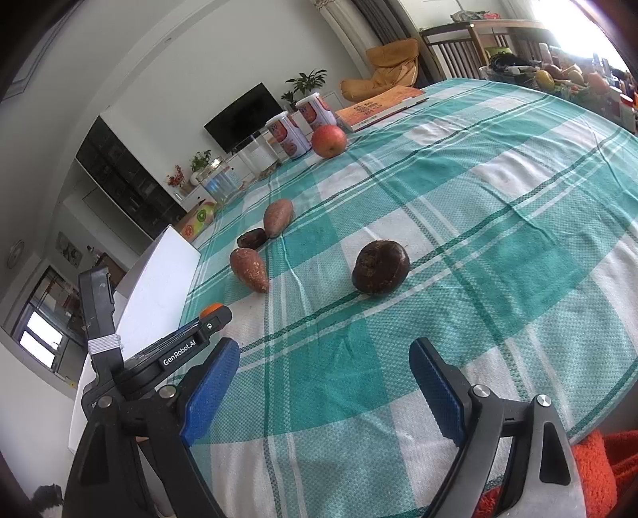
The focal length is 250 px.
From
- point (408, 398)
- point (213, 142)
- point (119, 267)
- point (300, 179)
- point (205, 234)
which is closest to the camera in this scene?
point (408, 398)

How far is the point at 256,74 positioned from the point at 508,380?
316.0cm

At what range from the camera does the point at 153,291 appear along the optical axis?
1.093ft

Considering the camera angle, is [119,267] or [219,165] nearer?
[219,165]

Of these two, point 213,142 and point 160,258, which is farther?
point 213,142

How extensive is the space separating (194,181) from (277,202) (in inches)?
119.14

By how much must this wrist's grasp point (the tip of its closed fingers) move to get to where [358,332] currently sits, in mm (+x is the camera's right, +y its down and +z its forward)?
(26, 7, 52)

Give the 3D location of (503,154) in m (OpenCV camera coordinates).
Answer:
(0.213, -0.141, 0.205)

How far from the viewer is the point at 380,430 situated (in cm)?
12.6

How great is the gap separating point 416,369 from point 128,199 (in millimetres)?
3865

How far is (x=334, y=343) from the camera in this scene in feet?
0.607

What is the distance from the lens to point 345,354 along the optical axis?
175mm

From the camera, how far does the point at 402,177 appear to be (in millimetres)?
279

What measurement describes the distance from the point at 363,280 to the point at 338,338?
0.049 m

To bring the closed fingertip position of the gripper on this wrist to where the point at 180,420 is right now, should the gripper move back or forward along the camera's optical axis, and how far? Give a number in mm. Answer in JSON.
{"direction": "back", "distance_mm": 71}

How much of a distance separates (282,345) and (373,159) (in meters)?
0.295

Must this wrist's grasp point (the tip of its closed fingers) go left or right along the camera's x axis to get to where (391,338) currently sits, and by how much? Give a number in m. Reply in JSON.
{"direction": "right", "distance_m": 0.047}

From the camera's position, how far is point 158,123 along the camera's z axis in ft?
6.992

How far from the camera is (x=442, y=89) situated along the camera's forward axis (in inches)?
16.99

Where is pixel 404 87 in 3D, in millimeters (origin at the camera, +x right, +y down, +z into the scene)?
(209, -479, 469)

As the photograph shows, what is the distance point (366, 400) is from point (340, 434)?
0.095 ft

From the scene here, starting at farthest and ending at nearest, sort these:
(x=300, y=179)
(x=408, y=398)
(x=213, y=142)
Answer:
(x=213, y=142) > (x=300, y=179) > (x=408, y=398)

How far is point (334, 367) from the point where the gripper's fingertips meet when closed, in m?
0.054

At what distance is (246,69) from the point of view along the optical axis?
197.2 cm

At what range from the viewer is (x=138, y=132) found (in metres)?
2.101

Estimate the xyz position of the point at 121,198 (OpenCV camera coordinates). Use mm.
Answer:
(-2854, -1072, 2491)

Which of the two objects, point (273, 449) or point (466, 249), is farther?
point (466, 249)
